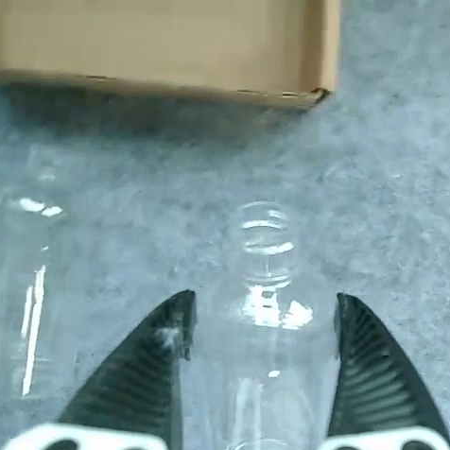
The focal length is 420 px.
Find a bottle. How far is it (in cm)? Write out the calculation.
Pixel: (23, 354)
Edge pixels: (23, 176), (23, 400)
Size in the image = 400 - 176 = 224 px
True size ≈ 11.3 cm
Distance = focal length · true size / size in the image = 420 · 11.3 / 224 = 21.2 cm
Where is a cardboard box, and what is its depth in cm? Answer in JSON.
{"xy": [260, 51], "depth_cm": 20.2}
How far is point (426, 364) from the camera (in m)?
0.23
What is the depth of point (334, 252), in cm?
21.8
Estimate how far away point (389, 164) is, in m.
0.21
